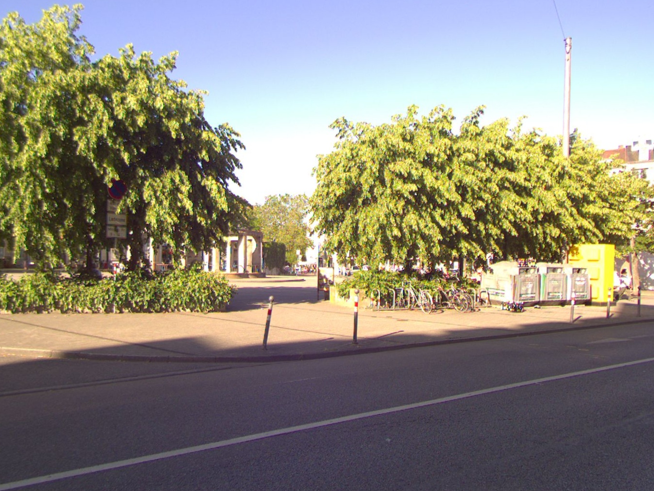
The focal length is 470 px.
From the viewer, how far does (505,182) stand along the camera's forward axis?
18.5m

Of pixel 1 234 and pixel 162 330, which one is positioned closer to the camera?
pixel 162 330

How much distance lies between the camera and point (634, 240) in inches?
1289

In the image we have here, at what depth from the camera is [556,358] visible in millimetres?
8148

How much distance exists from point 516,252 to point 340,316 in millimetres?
11493

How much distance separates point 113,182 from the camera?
13131 millimetres

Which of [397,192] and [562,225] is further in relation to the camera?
[562,225]

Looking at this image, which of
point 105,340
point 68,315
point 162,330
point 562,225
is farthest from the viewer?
point 562,225

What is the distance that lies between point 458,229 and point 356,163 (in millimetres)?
4363

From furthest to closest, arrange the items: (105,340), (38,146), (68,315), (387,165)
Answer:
(387,165) → (68,315) → (38,146) → (105,340)

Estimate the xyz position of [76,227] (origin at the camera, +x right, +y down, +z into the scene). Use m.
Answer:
(-7.01, -0.48, 12.81)

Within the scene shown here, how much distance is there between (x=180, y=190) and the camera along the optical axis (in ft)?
42.9

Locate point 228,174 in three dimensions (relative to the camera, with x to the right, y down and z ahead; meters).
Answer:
(-3.18, -2.18, 15.04)

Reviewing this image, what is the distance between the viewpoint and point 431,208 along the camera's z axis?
16.6 metres

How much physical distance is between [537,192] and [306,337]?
1282 cm

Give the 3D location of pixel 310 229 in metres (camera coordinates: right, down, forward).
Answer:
(-0.65, -0.58, 17.73)

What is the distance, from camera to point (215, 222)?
49.0 ft

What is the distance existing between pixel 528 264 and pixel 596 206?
5.36 metres

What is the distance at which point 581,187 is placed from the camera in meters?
20.5

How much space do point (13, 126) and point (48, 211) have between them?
220cm

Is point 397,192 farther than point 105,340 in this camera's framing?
Yes

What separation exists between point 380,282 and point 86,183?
31.0 feet

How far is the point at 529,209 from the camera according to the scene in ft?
62.9
